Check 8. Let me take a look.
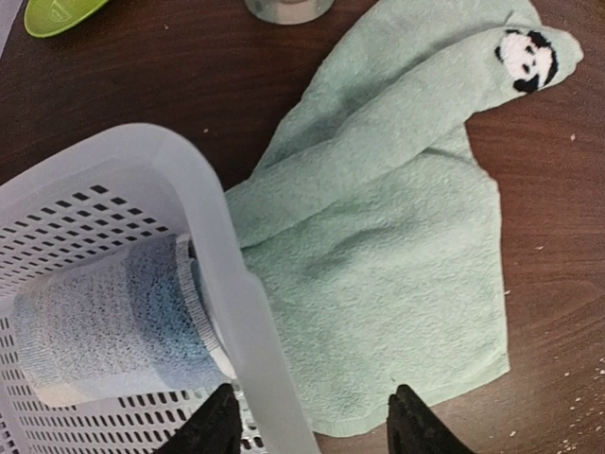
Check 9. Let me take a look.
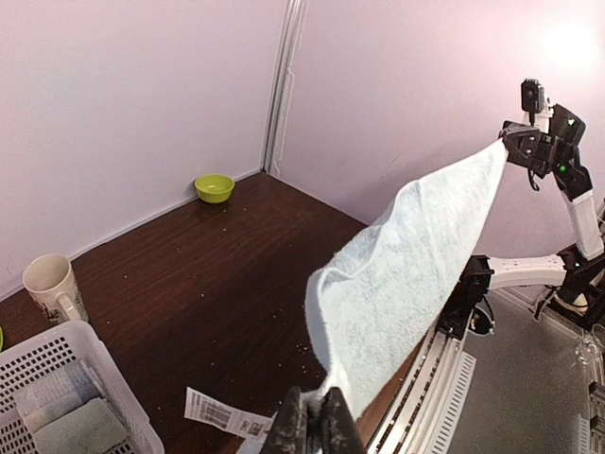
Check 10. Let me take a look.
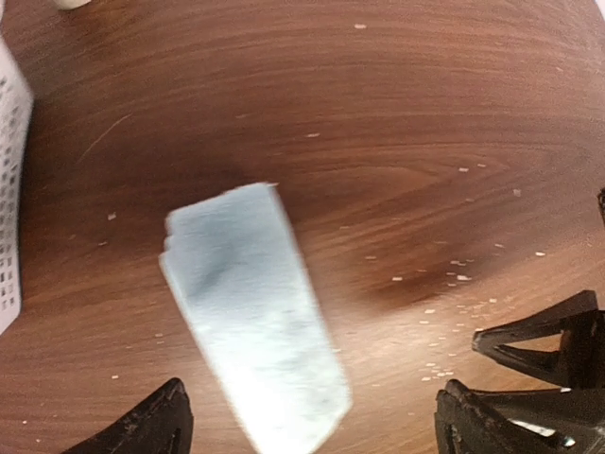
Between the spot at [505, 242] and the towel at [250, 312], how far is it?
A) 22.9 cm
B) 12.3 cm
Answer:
A)
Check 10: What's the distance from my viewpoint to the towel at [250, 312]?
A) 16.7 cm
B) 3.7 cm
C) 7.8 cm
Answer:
A)
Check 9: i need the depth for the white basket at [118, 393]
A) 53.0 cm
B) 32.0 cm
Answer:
B)
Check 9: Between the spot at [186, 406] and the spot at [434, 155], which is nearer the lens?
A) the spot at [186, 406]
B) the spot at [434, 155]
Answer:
A)
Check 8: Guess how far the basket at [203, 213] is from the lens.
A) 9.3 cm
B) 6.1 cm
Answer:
A)
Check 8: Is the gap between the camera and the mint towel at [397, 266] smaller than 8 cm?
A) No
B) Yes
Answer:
A)
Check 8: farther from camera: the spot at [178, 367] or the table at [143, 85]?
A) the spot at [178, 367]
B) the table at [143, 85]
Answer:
B)
